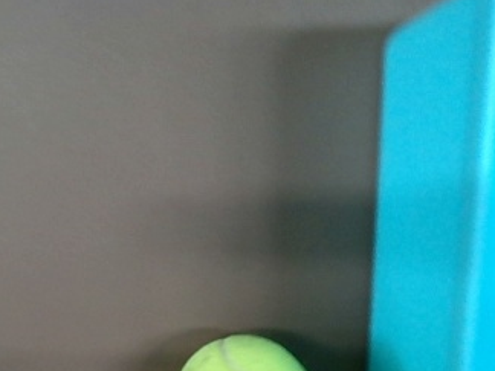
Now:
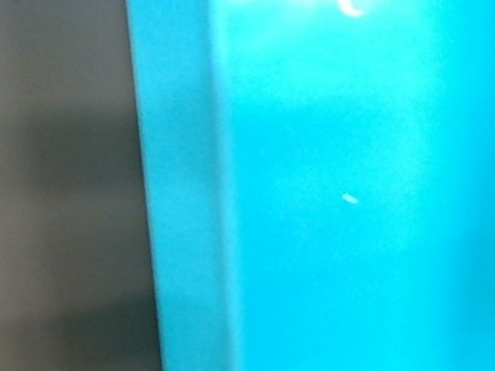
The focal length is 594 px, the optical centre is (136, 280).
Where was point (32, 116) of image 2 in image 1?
[288, 216]
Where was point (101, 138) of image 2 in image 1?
[340, 238]
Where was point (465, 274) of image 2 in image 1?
out of view
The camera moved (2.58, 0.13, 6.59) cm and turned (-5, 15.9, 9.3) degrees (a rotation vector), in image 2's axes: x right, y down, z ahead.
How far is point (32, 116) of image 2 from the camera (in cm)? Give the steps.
In image 1: (288, 216)
Lens distortion: small
Without the rotation = (288, 216) rotated by (5, -15.9, -9.3) degrees = (105, 155)
Parallax in x = 105 - 32 = 73 px
Pixels from centre = 105 - 136 = -31 px
Depth = (focal length · move right - pixels from centre · move ahead) / parallax = (594 · 2.58 - (-31) · 6.59) / 73 = (1532.52 - (-204.29)) / 73 = 1736.81 / 73 = 23.8 cm
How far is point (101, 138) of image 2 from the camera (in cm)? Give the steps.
In image 1: (340, 238)
Lens distortion: small
Without the rotation = (340, 238) rotated by (5, -15.9, -9.3) degrees = (157, 171)
Parallax in x = 157 - 101 = 56 px
Pixels from centre = 157 - 136 = 21 px
Depth = (focal length · move right - pixels from centre · move ahead) / parallax = (594 · 2.58 - 21 · 6.59) / 56 = (1532.52 - 138.39) / 56 = 1394.13 / 56 = 24.9 cm
